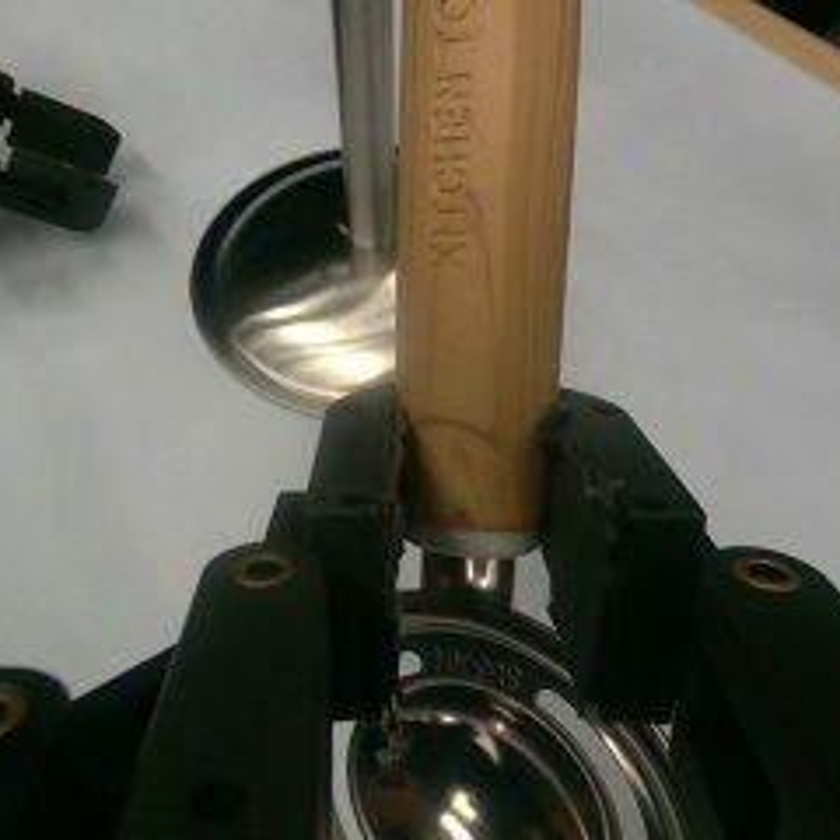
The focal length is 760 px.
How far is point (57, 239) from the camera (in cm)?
32.1
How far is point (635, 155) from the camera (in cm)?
34.6
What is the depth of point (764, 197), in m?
0.331
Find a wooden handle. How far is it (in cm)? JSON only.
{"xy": [491, 47], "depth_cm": 9.1}
